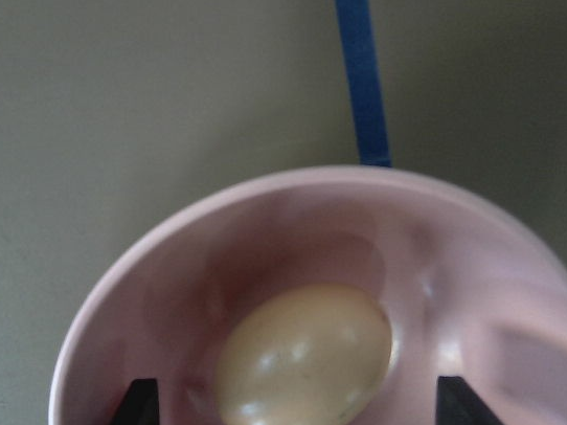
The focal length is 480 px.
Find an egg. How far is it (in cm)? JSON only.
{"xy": [303, 363], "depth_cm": 13.6}
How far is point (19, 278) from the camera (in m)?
0.164
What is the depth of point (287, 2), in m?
0.145
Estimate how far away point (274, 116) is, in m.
0.152
